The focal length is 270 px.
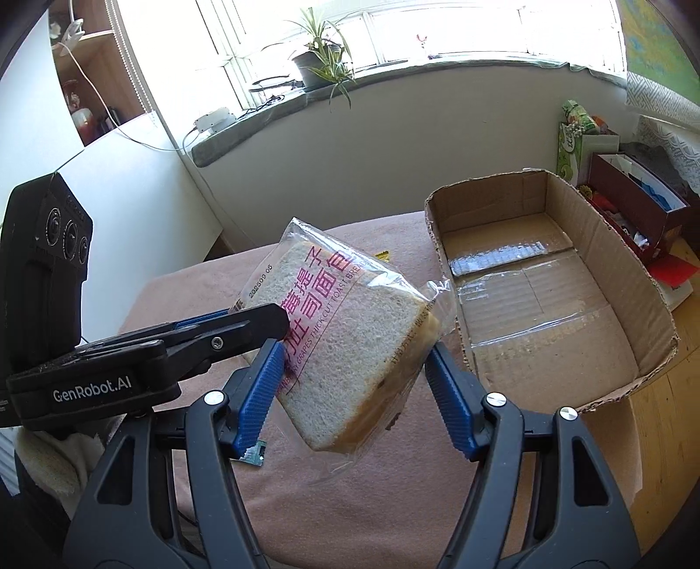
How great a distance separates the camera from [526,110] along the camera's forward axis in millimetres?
533

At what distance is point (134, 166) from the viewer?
1.695ft

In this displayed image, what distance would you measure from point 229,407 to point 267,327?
0.053 metres

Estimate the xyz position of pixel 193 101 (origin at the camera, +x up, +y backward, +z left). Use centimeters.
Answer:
(64.9, -71.5, 58.7)

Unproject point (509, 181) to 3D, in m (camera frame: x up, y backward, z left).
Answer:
(0.113, -0.265, -0.187)

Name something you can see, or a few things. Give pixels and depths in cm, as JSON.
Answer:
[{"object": "potted plant", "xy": [322, 57], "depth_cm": 42.7}, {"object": "cardboard box", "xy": [547, 280], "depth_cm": 21.5}]

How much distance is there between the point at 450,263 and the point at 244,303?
21.4cm

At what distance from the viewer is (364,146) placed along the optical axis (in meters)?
0.672

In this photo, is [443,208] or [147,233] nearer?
[443,208]

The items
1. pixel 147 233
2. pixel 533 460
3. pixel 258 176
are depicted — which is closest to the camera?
pixel 533 460

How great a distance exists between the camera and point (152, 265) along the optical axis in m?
0.579

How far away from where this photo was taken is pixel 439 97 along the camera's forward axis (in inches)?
21.93

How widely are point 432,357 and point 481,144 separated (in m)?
0.750

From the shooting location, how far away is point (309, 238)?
14.2 cm

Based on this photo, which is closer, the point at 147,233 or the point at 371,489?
the point at 371,489

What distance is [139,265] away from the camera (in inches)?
21.02

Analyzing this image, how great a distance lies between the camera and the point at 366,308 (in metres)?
0.105

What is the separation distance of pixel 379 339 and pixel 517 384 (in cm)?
15.0
